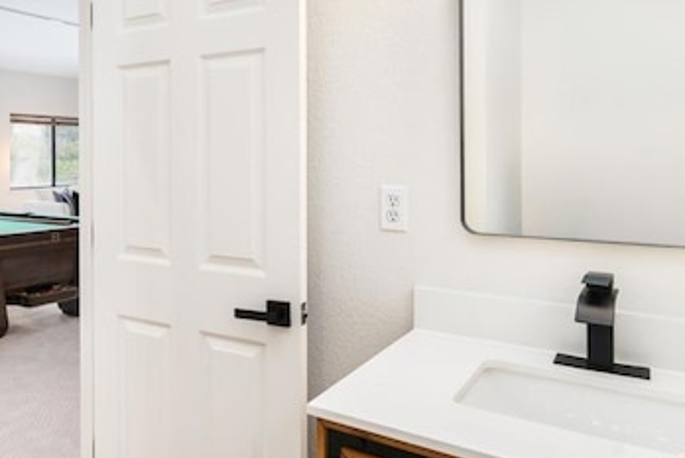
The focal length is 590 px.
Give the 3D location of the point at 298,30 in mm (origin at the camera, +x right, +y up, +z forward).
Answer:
(-115, 507, 1465)

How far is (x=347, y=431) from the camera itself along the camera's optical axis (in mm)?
1134

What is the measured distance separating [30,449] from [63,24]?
5264mm

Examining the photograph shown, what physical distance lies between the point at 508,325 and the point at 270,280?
587 mm

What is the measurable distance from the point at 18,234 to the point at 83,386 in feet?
7.97

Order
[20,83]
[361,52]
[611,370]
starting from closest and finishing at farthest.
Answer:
[611,370] < [361,52] < [20,83]

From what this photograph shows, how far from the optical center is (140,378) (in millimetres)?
1783

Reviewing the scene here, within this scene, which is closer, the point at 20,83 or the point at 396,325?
the point at 396,325

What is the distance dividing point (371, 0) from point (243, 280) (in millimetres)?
845

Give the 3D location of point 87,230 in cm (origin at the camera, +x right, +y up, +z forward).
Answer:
(-87, -1, 189)

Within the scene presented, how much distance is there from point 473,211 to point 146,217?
3.03ft

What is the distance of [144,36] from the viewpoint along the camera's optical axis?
166 centimetres

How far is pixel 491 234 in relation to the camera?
1.57 meters

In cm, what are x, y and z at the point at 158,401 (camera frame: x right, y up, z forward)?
(-56, -52, 176)

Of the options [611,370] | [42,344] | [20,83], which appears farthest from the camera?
[20,83]

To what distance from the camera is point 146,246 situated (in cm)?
173

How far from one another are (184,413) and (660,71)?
1.48m

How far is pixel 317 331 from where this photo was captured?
70.5 inches

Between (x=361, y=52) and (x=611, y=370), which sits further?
(x=361, y=52)

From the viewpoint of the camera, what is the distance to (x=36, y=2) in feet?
17.7

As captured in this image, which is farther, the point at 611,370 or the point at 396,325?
the point at 396,325

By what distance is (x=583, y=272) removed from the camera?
151 cm

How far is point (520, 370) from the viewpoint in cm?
143
